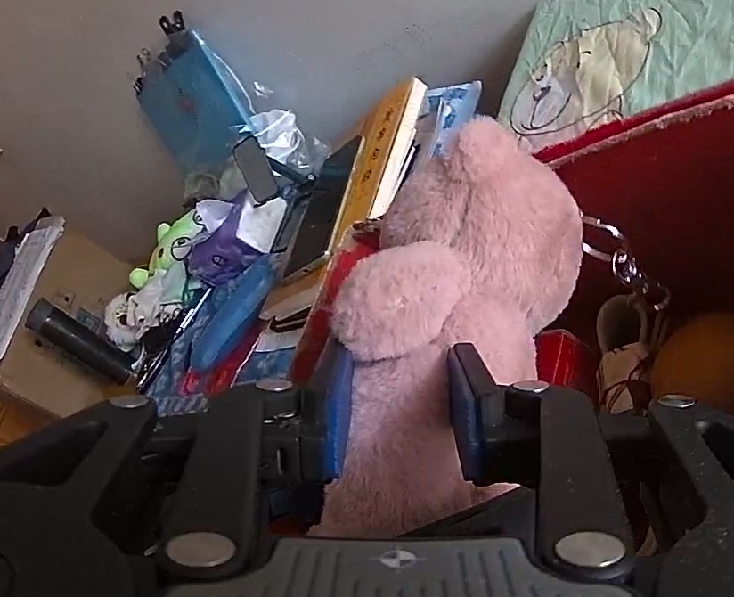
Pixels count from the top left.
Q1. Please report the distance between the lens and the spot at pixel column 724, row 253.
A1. 253 mm.

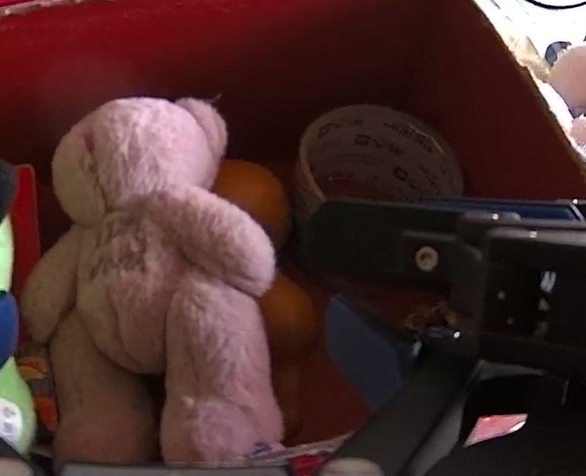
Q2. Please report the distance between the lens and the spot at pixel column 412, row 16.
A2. 274 mm.

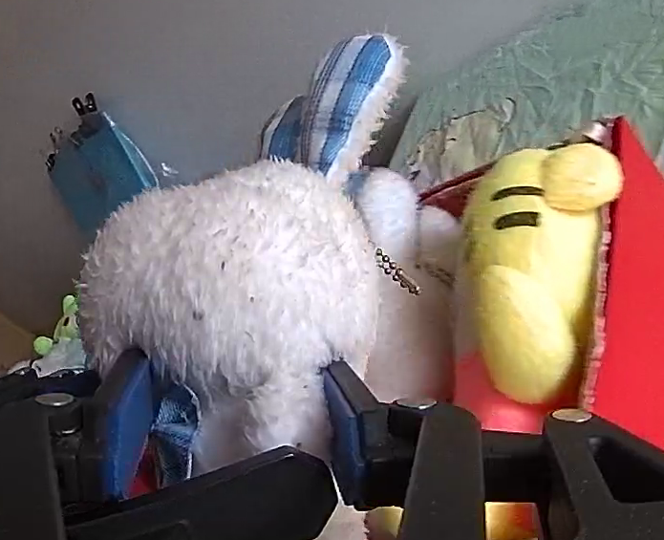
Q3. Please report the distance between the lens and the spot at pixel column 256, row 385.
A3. 131 mm.

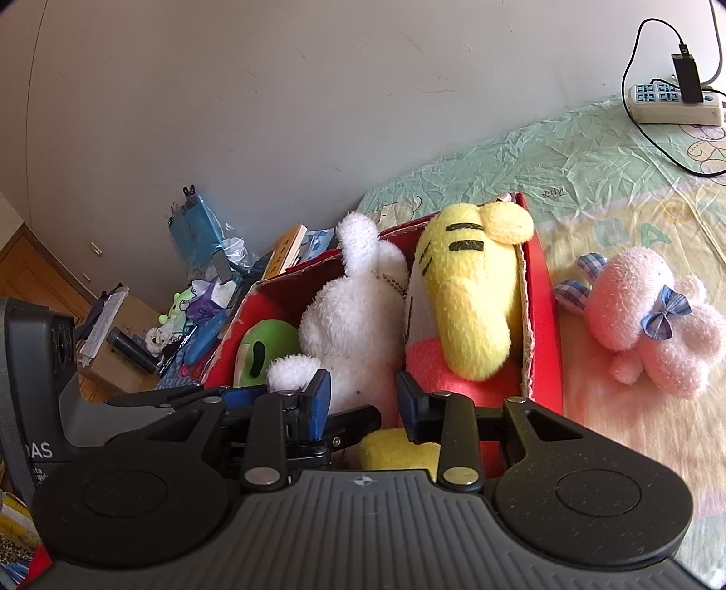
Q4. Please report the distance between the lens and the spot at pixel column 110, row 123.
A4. 718 mm.

